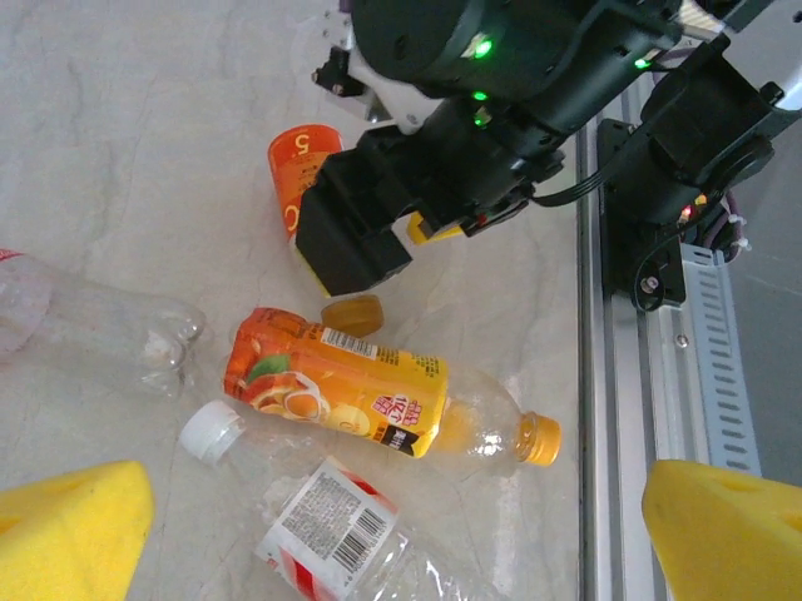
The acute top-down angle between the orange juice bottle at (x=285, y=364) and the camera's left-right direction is 5°.
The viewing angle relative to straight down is 29°.
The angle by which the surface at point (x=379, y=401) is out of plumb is 62°.
